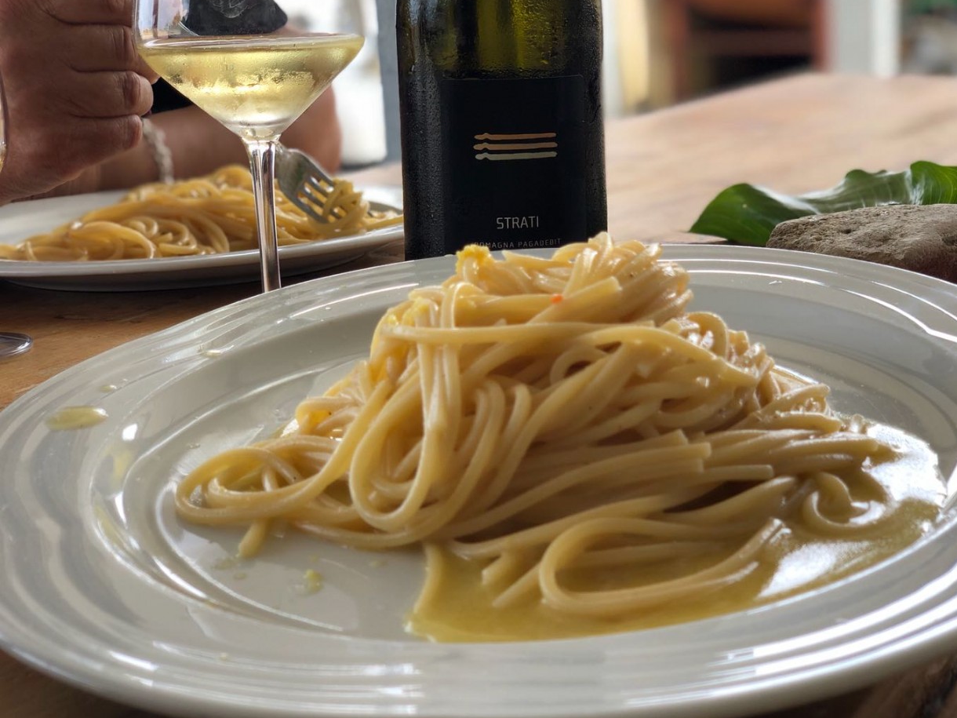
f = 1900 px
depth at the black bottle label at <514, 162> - 30.3 in
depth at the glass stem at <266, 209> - 29.4 in
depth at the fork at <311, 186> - 36.2 in
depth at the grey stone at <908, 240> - 30.2 in
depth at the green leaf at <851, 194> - 35.1 in
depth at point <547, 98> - 30.2 in
